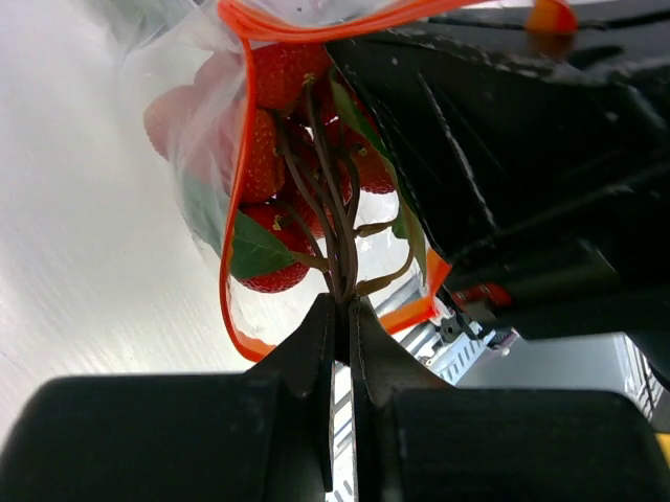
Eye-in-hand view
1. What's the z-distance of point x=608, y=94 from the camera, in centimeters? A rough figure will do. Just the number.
7
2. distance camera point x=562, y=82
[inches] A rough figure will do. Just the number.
3
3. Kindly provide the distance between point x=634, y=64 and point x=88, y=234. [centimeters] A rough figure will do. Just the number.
25
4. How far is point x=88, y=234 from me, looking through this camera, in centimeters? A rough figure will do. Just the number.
23
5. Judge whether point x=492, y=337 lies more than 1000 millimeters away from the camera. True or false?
false
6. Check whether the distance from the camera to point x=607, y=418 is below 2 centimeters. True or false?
false
